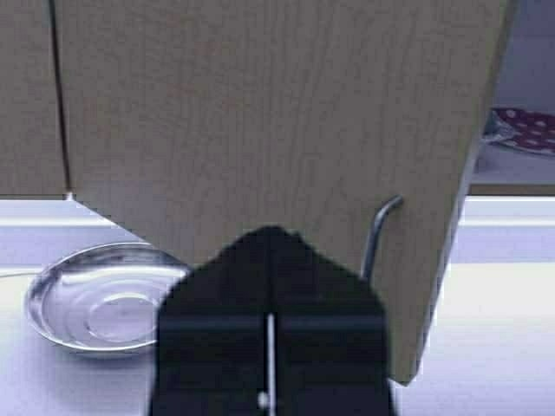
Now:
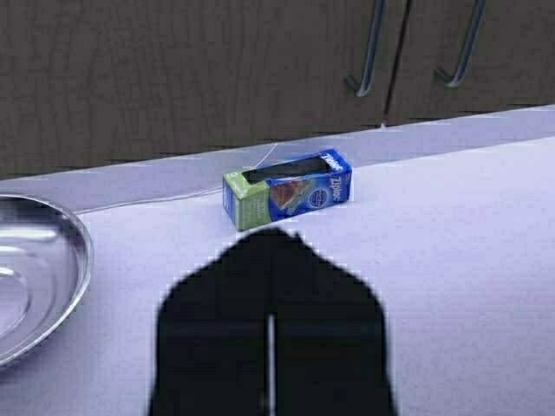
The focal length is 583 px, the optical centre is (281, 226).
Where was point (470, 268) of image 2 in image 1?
[523, 361]
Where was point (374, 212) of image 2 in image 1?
[447, 309]
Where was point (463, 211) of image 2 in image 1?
[523, 320]
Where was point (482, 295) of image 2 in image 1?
[531, 382]
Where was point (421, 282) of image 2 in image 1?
[480, 364]
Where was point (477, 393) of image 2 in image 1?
out of view
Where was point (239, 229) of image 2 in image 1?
hidden
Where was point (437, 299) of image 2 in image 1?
[491, 378]
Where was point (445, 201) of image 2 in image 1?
[509, 310]
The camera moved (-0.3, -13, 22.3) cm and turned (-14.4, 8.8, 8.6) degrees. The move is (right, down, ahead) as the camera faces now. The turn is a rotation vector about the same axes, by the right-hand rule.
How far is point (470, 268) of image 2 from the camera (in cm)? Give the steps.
Match in image 1: (523, 361)
Lens distortion: small
With the camera's turn undone = (523, 361) rotated by (14.4, -8.8, -8.6) degrees = (426, 181)
Disparity in y = 181 - 268 = -87 px
Pixels from centre = 181 - 226 = -45 px
Depth = (focal length * move down - pixels from centre * move ahead) / disparity = (583 * (-13) - (-45) * 22.3) / (-87) = (-7579 - (-1003.5)) / (-87) = -6575.5 / (-87) = 75.6 cm
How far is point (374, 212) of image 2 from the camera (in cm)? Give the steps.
Match in image 1: (447, 309)
Lens distortion: small
With the camera's turn undone = (447, 309) rotated by (14.4, -8.8, -8.6) degrees = (353, 143)
Disparity in y = 143 - 212 = -69 px
Pixels from centre = 143 - 226 = -83 px
Depth = (focal length * move down - pixels from centre * move ahead) / disparity = (583 * (-13) - (-83) * 22.3) / (-69) = (-7579 - (-1850.9)) / (-69) = -5728.1 / (-69) = 83.0 cm
